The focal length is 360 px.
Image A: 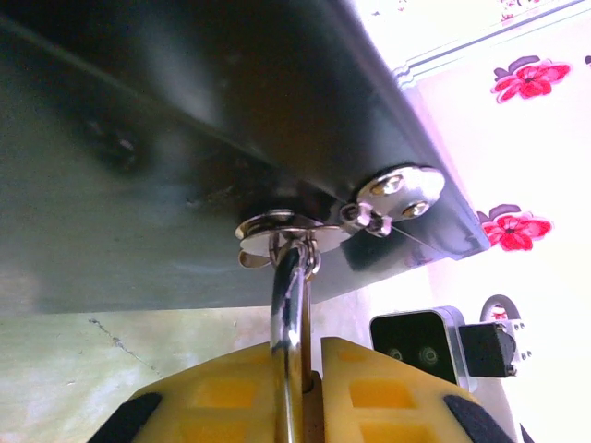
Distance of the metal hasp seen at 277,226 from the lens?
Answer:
7.4 cm
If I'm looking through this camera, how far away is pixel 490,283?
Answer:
61.9 cm
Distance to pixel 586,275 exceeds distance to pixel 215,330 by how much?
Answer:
38.4 cm
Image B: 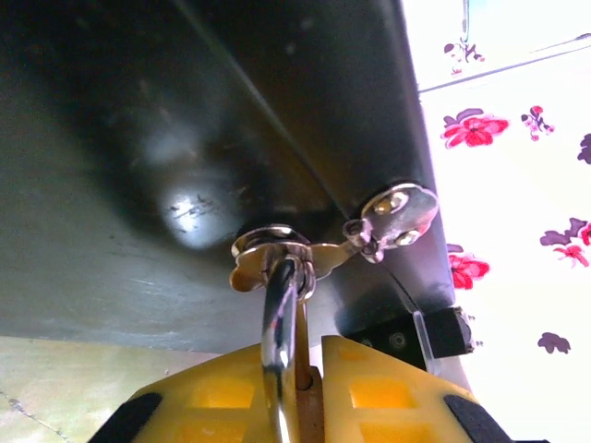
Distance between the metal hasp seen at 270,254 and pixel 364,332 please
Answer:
13.1 cm
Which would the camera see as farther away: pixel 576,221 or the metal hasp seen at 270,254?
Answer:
pixel 576,221
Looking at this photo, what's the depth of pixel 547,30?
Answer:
61.7 cm
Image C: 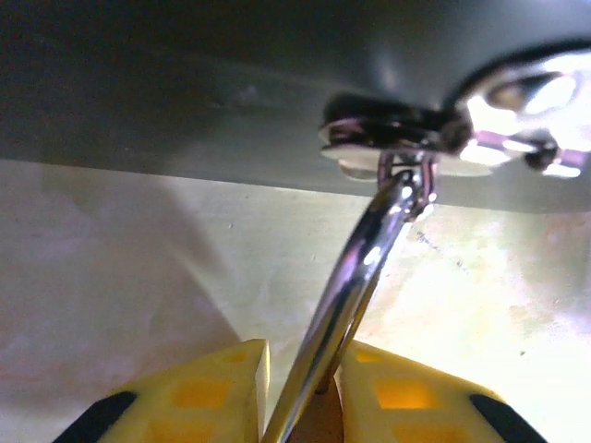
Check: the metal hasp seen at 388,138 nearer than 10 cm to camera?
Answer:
yep
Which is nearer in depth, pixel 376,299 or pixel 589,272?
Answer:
pixel 376,299
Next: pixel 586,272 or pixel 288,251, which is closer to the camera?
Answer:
pixel 288,251
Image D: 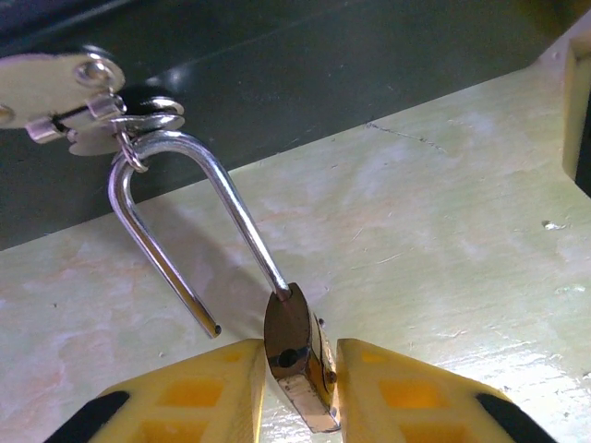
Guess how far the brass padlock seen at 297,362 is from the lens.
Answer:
8.3 cm
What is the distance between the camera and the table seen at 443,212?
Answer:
11.9 cm
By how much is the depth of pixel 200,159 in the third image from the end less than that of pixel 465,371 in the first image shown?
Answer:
10.3 cm
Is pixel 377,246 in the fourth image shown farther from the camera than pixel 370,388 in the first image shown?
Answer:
yep
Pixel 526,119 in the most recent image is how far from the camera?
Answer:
11.8 cm
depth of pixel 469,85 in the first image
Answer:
70.3 cm
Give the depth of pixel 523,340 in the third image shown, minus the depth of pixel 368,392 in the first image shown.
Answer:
6.7 cm
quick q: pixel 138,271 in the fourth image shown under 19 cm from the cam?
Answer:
yep
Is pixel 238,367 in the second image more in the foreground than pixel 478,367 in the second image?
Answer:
yep
